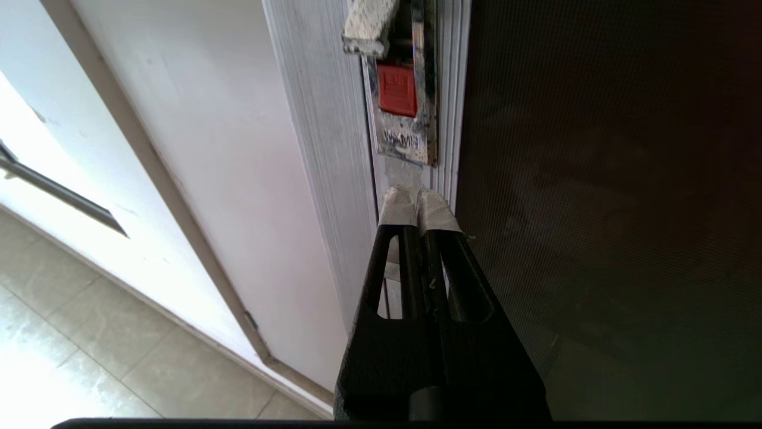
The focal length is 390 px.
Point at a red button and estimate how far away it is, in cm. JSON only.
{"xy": [395, 76], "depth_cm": 13.2}
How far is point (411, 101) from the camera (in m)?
0.135
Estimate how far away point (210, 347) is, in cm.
161.0
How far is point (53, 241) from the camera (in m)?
2.110
